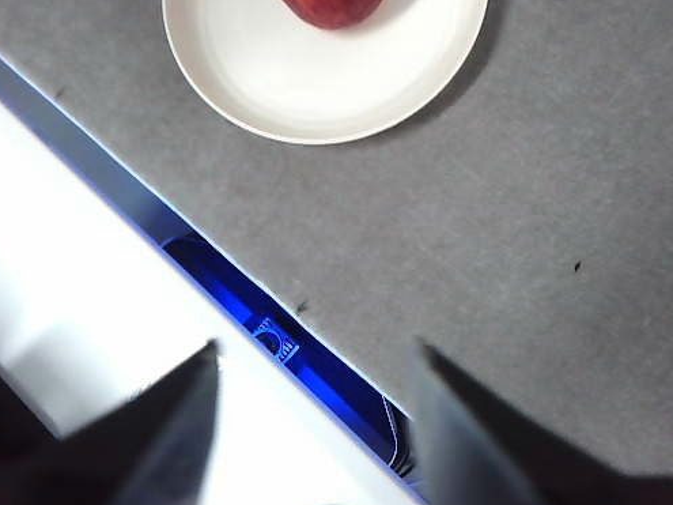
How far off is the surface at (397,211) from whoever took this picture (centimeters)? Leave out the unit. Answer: 37.3
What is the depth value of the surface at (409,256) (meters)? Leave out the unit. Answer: 0.369
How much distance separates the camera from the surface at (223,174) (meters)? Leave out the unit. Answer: 0.388
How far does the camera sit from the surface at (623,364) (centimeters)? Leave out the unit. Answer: 34.6
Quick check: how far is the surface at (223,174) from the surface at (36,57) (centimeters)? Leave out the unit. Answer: 15.9
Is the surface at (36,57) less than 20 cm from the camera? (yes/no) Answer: no
